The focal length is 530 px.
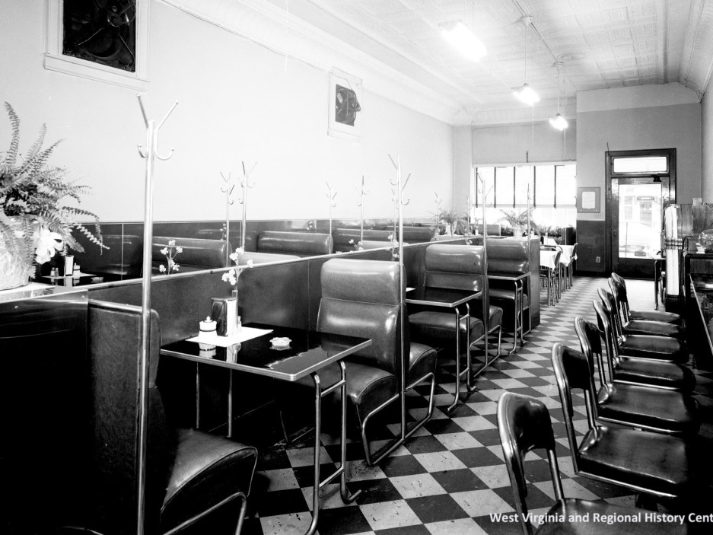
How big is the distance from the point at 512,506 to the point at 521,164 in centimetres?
1184

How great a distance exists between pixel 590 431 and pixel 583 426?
1.54m

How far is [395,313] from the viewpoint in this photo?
3164 mm

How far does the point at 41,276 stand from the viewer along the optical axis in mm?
4111

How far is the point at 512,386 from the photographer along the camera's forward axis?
4.48 meters

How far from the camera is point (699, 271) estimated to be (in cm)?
520

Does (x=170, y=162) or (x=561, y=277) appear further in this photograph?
(x=561, y=277)

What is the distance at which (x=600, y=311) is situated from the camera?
3.00m

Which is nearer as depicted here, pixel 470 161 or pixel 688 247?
pixel 688 247

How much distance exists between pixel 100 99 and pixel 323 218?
4022mm

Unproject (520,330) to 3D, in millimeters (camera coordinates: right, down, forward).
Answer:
(1863, 720, 6032)

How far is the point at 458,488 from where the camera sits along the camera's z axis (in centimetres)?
281

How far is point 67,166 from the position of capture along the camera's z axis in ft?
16.5

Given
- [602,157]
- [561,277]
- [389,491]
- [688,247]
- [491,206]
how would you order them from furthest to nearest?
[491,206]
[602,157]
[561,277]
[688,247]
[389,491]

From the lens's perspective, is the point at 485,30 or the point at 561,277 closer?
the point at 485,30

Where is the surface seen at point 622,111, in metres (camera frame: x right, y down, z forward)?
(5.73, -3.36, 11.46)

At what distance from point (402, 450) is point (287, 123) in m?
5.74

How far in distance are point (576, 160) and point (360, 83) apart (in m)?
5.68

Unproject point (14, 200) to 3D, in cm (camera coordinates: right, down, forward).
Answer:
(-123, -24, 188)

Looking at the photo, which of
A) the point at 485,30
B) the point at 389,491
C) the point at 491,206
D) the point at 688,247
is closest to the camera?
the point at 389,491

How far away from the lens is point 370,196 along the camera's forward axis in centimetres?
1012

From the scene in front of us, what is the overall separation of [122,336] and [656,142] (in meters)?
12.1

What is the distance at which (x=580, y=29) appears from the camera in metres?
8.05
